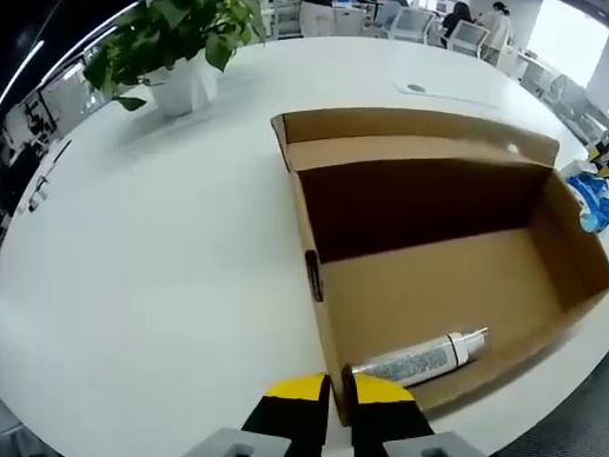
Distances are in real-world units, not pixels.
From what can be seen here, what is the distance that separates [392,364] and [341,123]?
0.271 metres

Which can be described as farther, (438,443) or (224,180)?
(224,180)

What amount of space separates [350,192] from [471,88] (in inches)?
24.16

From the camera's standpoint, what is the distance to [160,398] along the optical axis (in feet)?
0.533

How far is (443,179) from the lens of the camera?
18.2cm

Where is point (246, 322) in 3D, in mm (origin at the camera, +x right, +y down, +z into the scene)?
(-52, 79, 200)

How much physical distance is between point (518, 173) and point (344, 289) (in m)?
0.217

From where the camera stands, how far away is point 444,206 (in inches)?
8.15

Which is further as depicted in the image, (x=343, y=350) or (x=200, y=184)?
(x=200, y=184)

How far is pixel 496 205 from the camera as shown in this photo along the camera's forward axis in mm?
213

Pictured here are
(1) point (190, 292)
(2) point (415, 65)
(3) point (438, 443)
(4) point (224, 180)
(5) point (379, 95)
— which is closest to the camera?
(3) point (438, 443)

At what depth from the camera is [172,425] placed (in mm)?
148

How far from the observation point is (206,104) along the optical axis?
1.486 feet

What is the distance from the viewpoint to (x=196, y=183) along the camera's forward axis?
30.7 cm

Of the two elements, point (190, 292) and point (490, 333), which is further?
point (190, 292)

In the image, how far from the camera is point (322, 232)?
0.211 meters

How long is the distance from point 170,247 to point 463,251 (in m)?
0.317

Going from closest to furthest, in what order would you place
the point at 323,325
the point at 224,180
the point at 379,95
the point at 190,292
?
the point at 323,325, the point at 190,292, the point at 224,180, the point at 379,95

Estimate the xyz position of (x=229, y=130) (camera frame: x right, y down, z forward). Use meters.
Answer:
(-0.126, -0.162, 0.373)

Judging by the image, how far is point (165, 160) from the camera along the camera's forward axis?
1.152ft

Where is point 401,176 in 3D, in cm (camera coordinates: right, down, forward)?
(7.2, -4.2, 17.7)

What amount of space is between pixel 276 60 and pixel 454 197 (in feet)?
2.071

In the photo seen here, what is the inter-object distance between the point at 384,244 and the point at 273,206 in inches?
4.84
